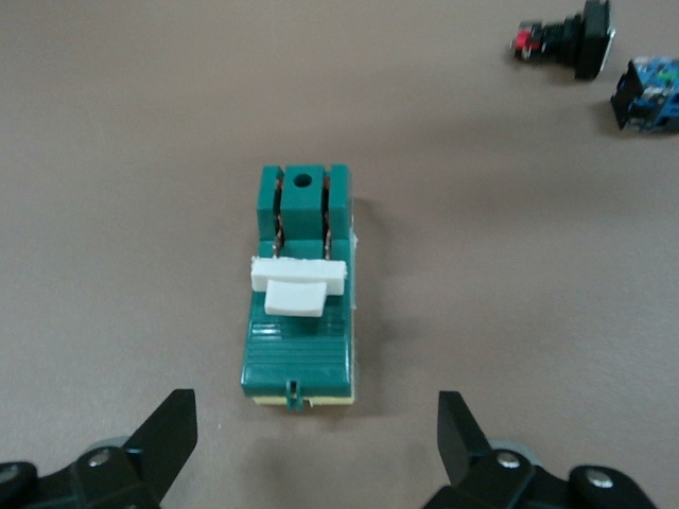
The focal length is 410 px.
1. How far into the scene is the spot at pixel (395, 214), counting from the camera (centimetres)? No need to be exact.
24
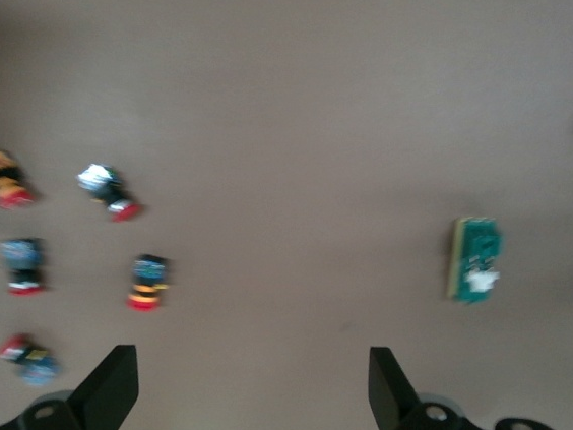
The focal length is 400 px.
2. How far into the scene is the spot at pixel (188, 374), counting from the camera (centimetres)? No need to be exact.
59
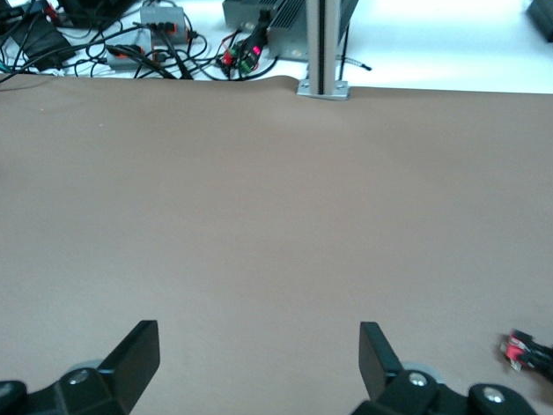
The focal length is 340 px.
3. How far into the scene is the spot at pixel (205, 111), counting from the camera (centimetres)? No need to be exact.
56
